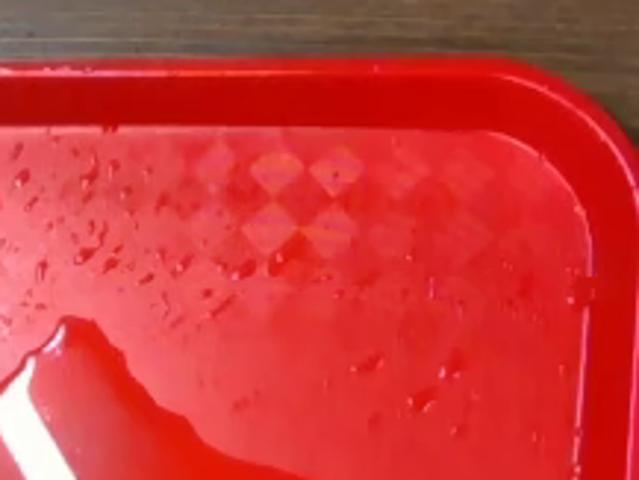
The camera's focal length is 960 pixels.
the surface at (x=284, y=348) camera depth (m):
0.261
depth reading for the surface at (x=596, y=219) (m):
0.254
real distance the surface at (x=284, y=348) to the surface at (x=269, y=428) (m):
0.022
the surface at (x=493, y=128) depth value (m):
0.265
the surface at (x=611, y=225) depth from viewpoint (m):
0.250
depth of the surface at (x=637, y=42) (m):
0.269
